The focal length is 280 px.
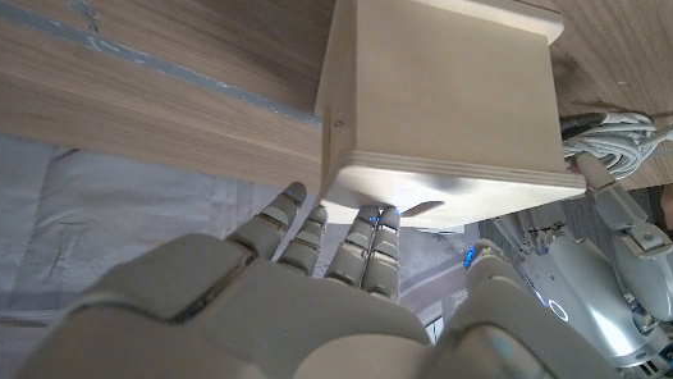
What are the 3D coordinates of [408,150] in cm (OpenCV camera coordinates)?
(3.0, -1.4, 11.6)

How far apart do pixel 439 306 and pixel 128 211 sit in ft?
2.379

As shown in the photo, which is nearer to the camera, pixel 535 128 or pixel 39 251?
pixel 535 128

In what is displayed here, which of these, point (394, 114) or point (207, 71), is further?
point (207, 71)

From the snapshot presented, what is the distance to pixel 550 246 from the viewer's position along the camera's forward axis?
0.773ft

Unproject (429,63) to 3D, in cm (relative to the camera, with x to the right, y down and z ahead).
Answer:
(4.1, -5.1, 12.7)

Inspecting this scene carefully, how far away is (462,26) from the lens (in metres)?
0.135

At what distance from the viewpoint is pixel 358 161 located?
106 millimetres

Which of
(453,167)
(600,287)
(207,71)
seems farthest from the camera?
(207,71)

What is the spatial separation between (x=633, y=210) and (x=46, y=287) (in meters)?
0.753

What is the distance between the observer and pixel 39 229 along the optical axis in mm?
494

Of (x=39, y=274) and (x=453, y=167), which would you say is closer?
(x=453, y=167)

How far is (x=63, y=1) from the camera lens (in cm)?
23.4

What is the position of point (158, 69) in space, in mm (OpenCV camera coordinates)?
(-175, -108, 301)

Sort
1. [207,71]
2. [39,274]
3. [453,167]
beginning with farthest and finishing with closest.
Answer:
[39,274]
[207,71]
[453,167]

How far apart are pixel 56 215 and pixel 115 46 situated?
386mm

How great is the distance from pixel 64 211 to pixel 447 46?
0.637 metres

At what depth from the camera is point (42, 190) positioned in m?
0.507

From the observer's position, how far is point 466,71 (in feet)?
0.421

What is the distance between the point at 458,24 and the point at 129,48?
28.3 centimetres

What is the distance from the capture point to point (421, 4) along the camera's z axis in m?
0.134

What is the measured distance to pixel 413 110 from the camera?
4.73 inches
